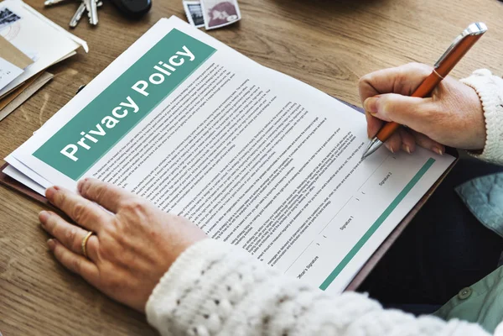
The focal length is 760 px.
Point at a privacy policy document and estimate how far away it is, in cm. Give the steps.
Pixel: (235, 154)
Edges: (70, 101), (409, 208)
Span in the image = √((409 − 70)² + (208 − 101)²) = 355 px
Physical span ≈ 27.6 cm
Depth = focal length × physical span ÷ span in the image = 760 × 27.6 ÷ 355 = 59.1 cm
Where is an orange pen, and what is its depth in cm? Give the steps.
Pixel: (433, 77)
Edges: (363, 158), (482, 23)
Span in the image = √((482 − 363)² + (158 − 23)²) = 180 px
Physical span ≈ 13.2 cm
Depth = focal length × physical span ÷ span in the image = 760 × 13.2 ÷ 180 = 55.7 cm
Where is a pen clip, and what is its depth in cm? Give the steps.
Pixel: (462, 36)
Edges: (434, 65), (483, 23)
Span in the image = √((483 − 434)² + (65 − 23)²) = 65 px
Physical span ≈ 4.6 cm
Depth = focal length × physical span ÷ span in the image = 760 × 4.6 ÷ 65 = 53.8 cm
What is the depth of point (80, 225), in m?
0.560
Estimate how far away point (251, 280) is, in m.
0.498
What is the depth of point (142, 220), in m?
0.546
